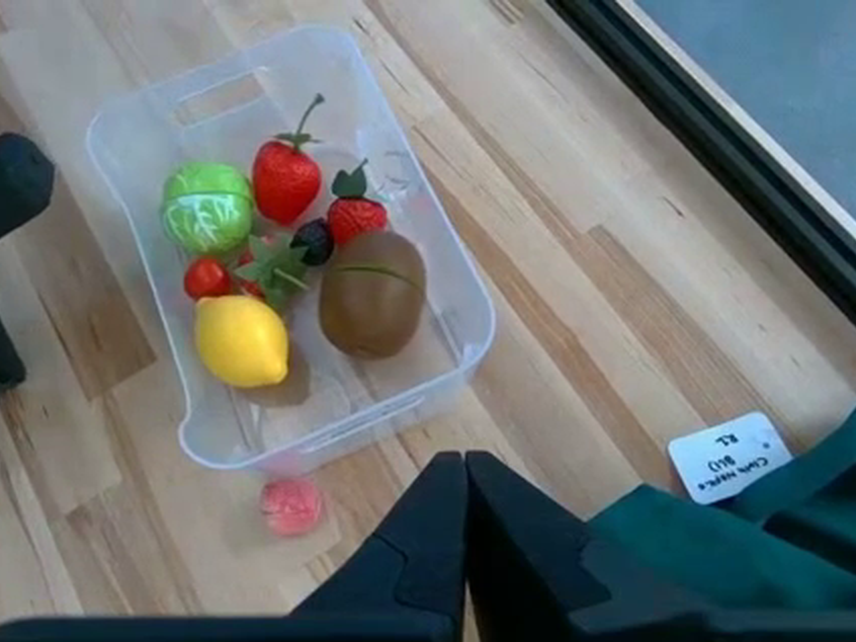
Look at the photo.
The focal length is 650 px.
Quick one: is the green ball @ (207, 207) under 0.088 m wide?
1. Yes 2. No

1.

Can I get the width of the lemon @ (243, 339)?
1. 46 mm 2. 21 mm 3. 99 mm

1.

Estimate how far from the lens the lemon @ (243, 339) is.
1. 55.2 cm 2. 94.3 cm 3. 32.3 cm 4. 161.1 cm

3.

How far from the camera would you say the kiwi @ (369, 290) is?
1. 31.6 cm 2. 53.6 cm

1.

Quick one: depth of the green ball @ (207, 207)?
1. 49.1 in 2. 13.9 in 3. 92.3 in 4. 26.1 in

2.

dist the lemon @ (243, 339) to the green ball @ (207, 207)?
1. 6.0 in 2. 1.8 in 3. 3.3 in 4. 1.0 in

3.

